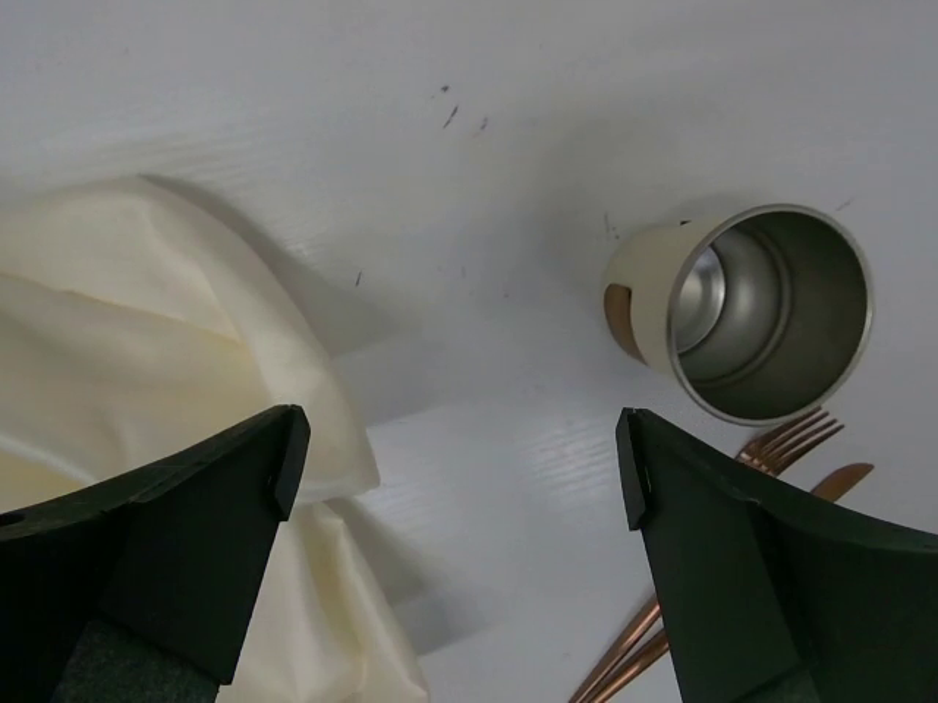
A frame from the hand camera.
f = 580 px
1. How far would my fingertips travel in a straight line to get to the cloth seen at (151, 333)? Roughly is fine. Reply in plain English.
Right now, the cloth seen at (151, 333) is 5 in from the gripper tips.
